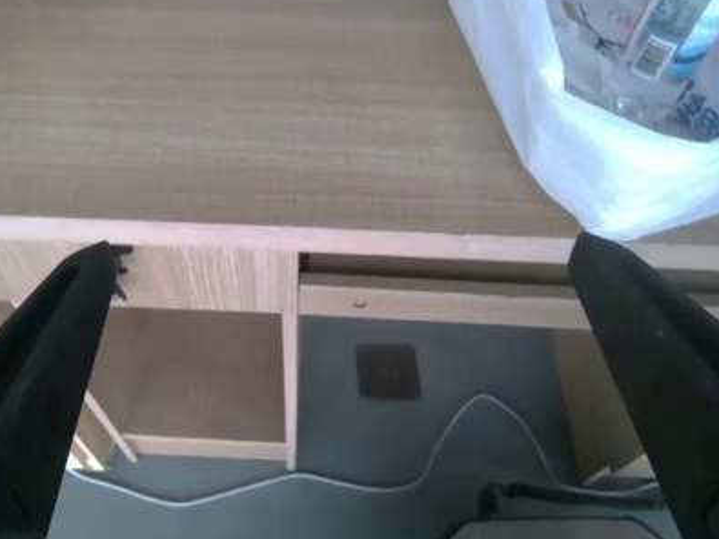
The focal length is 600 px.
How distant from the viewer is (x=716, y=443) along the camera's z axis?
0.300 ft

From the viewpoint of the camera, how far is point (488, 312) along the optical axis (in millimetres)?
538

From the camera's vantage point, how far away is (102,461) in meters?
0.904

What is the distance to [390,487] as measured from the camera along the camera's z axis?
3.218 ft

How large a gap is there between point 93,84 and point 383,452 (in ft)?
2.451

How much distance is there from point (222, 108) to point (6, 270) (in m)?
0.219

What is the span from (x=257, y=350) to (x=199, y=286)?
49.2cm

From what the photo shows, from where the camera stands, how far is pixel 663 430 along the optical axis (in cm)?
10.5

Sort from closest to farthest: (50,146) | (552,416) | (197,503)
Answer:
(50,146) → (197,503) → (552,416)

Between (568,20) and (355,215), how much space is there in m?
0.292

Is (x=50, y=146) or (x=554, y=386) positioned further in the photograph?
(x=554, y=386)

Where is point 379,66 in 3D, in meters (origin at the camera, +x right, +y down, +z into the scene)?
(0.016, -0.172, 0.527)

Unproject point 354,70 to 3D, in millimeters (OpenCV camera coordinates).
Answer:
(-6, -167, 521)

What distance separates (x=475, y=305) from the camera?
0.528m

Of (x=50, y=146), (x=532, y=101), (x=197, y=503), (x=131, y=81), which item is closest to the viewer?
(x=532, y=101)

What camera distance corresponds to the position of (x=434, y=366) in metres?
1.119

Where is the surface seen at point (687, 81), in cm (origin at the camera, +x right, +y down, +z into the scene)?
(24.6, -14.2, 49.8)

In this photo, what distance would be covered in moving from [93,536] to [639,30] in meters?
0.933

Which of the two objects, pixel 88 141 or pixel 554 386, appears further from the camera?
pixel 554 386

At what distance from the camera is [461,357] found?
1136 millimetres

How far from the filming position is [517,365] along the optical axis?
1142 millimetres

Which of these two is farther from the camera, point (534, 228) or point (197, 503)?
point (197, 503)

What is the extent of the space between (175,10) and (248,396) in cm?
57.3
